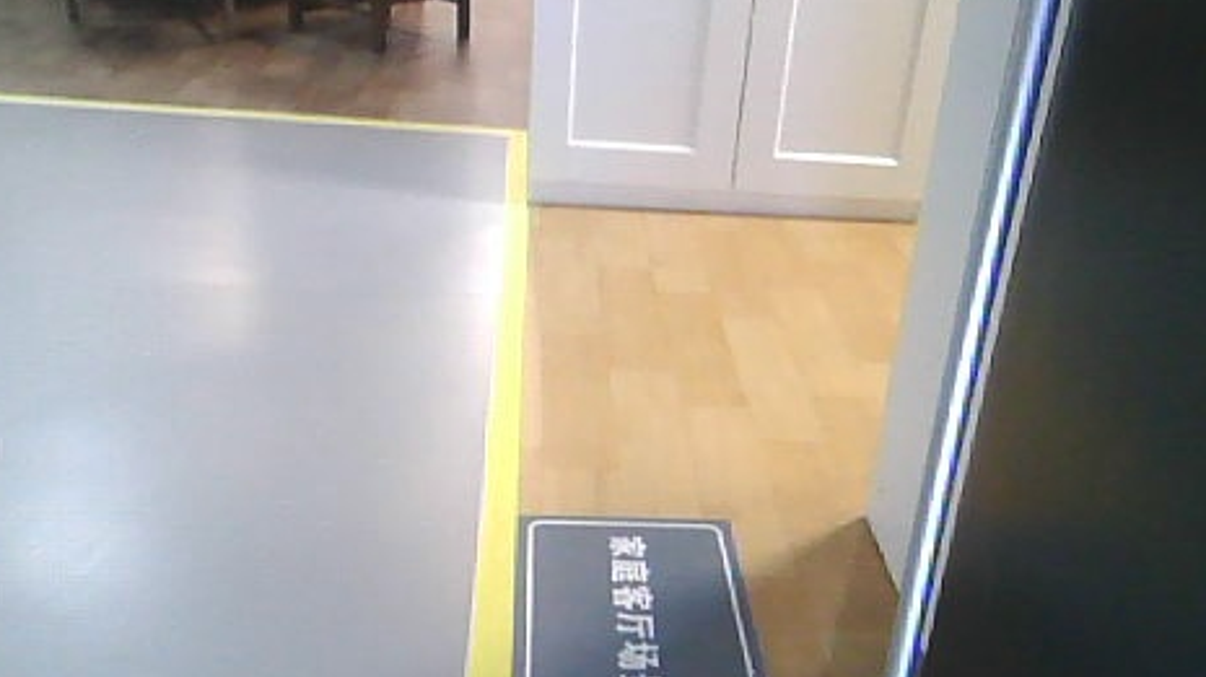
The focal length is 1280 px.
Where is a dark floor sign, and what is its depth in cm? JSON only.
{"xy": [634, 603], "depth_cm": 168.0}
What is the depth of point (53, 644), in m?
1.541
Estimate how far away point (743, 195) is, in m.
3.086
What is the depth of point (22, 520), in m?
1.765
